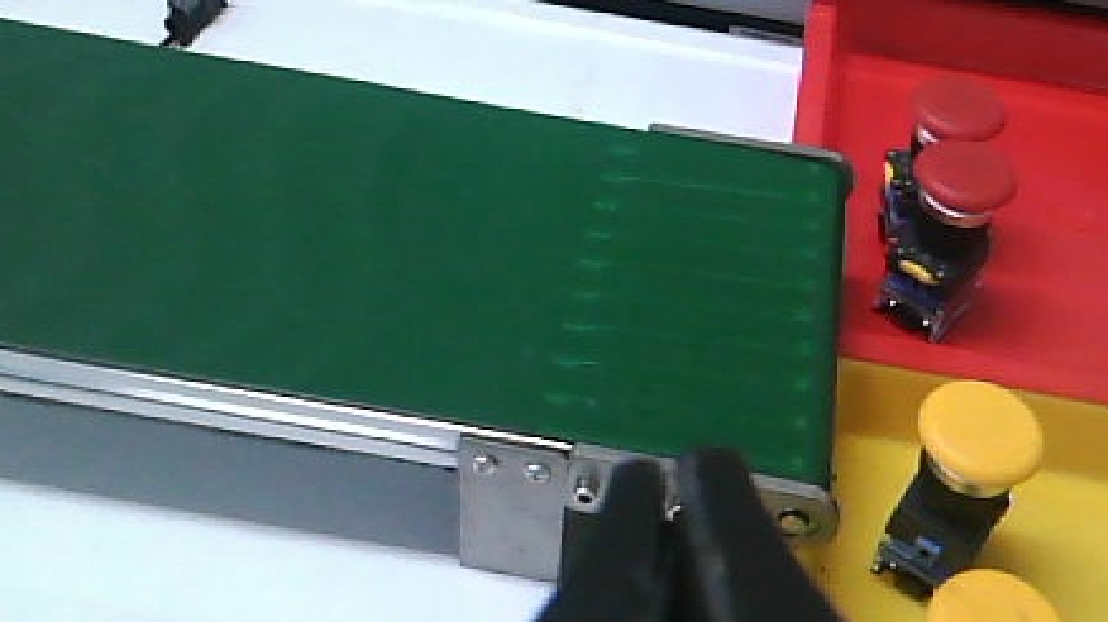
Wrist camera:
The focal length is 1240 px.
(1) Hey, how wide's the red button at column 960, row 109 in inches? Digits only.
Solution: 1.4
